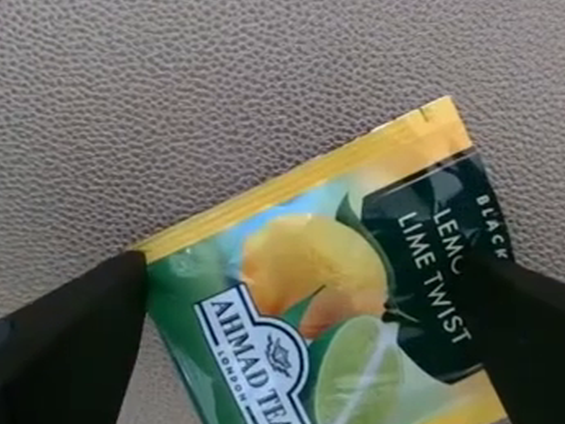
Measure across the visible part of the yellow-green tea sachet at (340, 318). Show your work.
Actual span ≈ 7.2 cm
Endpoints: (189, 390), (510, 239)
Span in pixels = √((510 - 189)² + (390 - 239)²) = 355 px
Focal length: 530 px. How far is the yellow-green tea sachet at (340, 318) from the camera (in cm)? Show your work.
Distance from the camera = focal length · actual span / span in pixels = 530 · 7.2 / 355 = 10.7 cm
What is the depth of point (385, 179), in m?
0.104
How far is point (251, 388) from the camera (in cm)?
10.9
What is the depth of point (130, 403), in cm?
11.5
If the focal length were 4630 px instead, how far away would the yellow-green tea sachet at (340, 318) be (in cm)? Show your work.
Distance from the camera = focal length · actual span / span in pixels = 4630 · 7.2 / 355 = 93.9 cm
